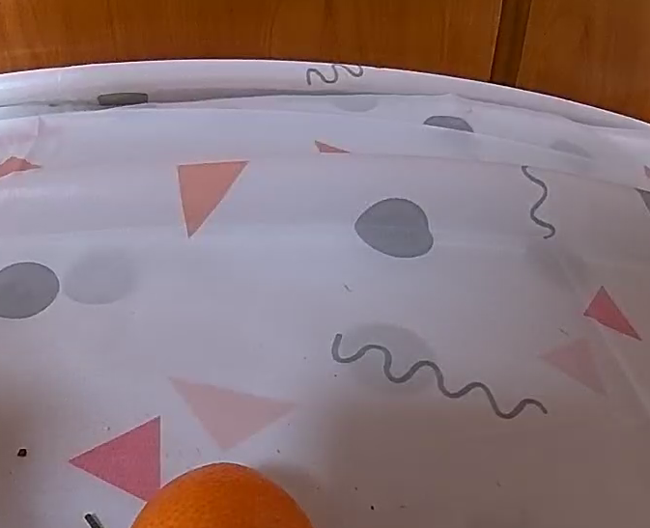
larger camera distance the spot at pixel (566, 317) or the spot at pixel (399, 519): The spot at pixel (566, 317).
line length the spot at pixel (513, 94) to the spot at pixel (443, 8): 7.0 cm.
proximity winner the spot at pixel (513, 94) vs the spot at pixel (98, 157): The spot at pixel (98, 157).
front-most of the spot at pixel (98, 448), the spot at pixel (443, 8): The spot at pixel (98, 448).
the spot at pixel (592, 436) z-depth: 15.9 cm.
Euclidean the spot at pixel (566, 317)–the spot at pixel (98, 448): 16.3 cm.
